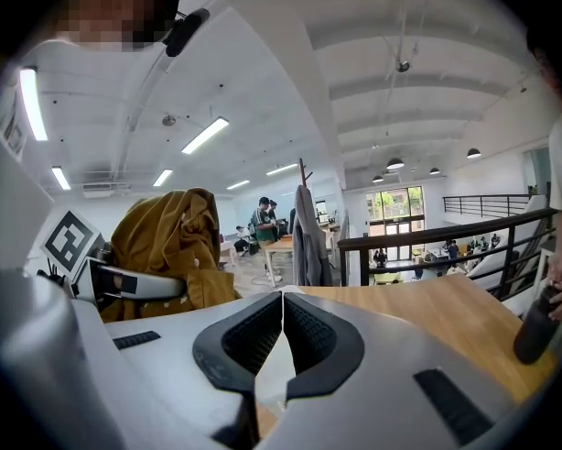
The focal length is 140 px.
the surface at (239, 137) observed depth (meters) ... 3.32
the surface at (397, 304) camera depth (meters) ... 0.45
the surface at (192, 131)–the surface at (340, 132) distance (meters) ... 3.90
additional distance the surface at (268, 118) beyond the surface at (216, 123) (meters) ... 1.13
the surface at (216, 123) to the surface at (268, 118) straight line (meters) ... 1.65
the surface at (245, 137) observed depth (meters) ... 3.34
